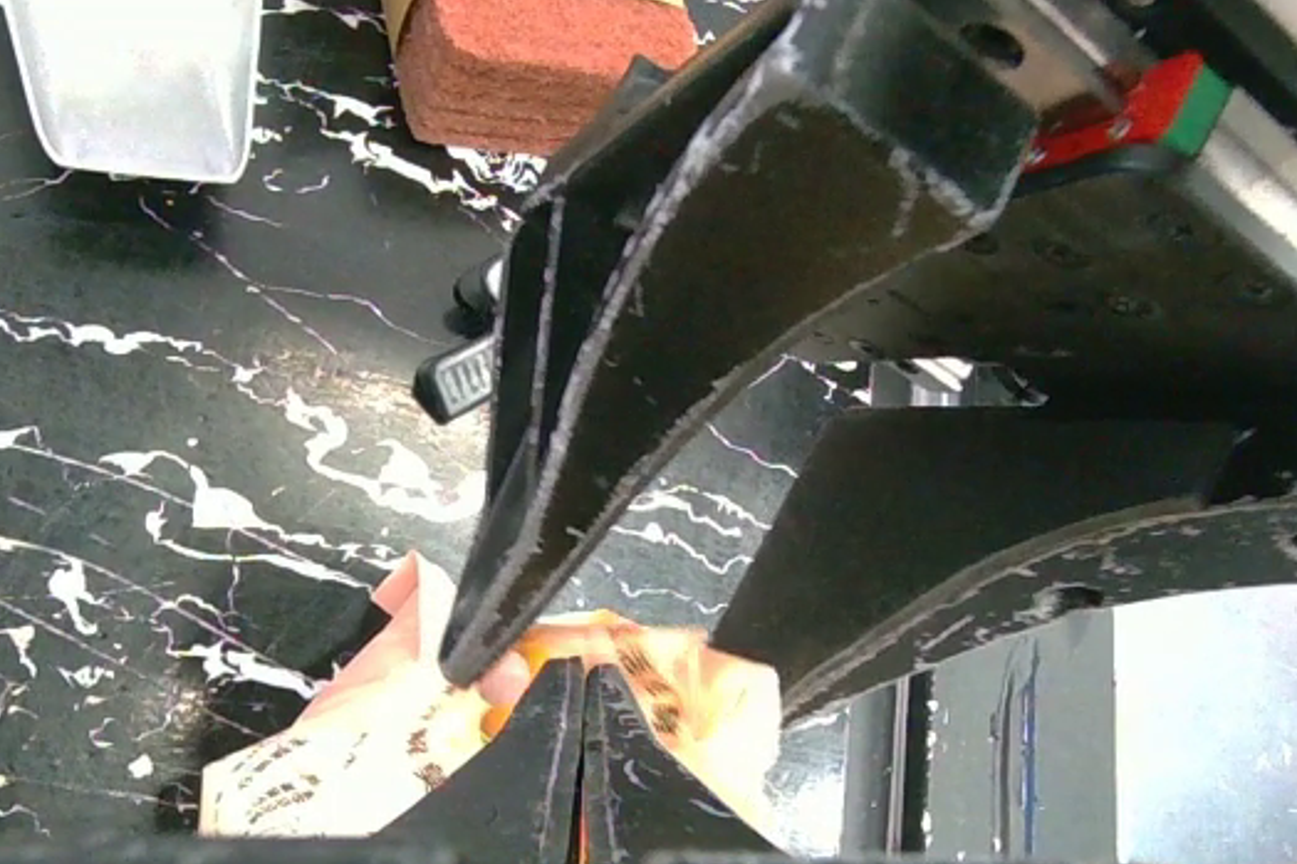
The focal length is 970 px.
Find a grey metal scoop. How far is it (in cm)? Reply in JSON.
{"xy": [134, 48], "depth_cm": 30.5}
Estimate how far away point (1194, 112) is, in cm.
8.1
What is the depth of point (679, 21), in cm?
35.4
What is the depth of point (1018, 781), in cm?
43.4
